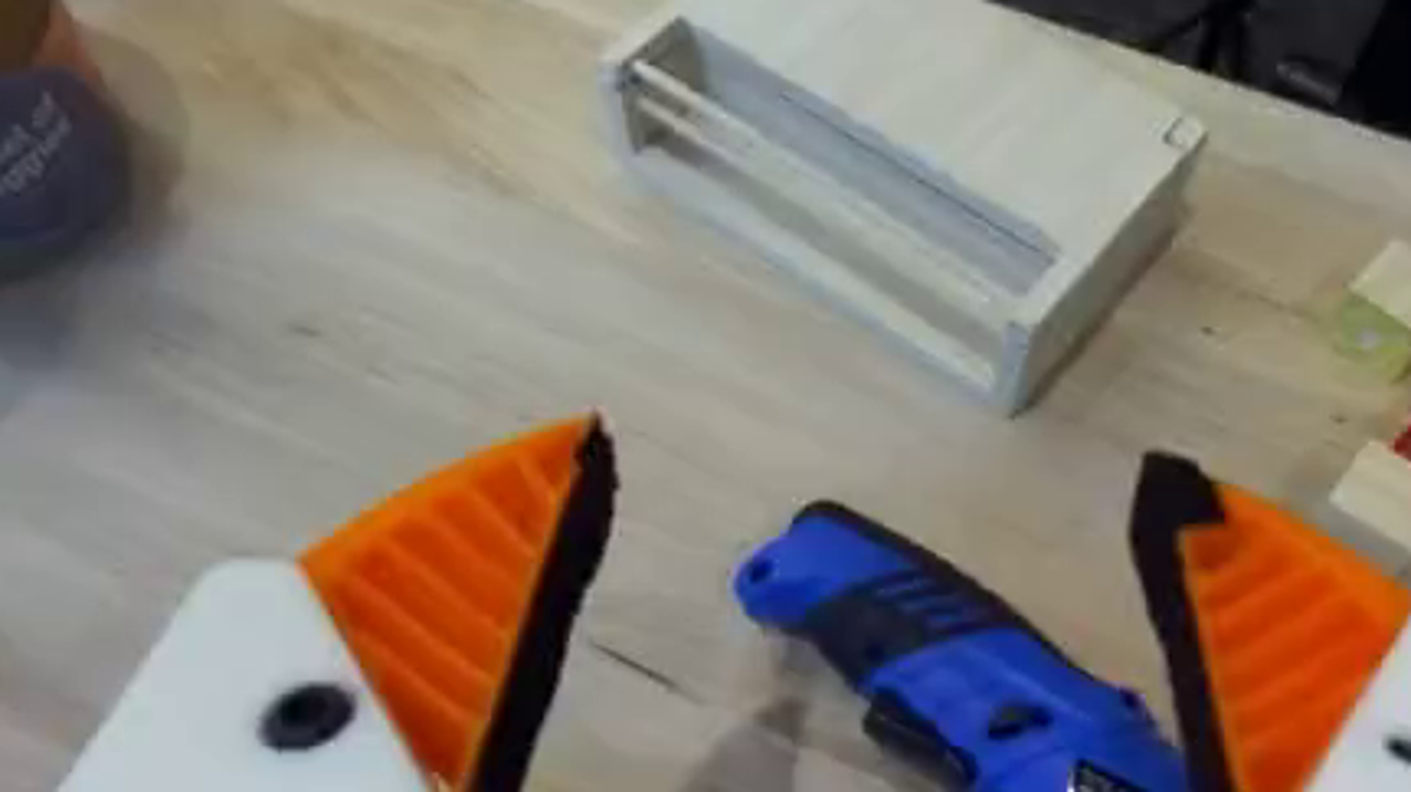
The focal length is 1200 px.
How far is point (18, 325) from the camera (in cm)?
42.2
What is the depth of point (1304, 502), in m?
0.395
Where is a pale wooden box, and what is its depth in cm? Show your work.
Location: (849, 109)
Edge pixels: (803, 280), (980, 1)
Span in pixels = sqrt((980 - 803)^2 + (280 - 1)^2) = 330 px
Actual span: about 12.0 cm
Distance = focal length * actual span / span in pixels = 1200 * 12.0 / 330 = 43.6 cm
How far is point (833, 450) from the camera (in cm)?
40.2
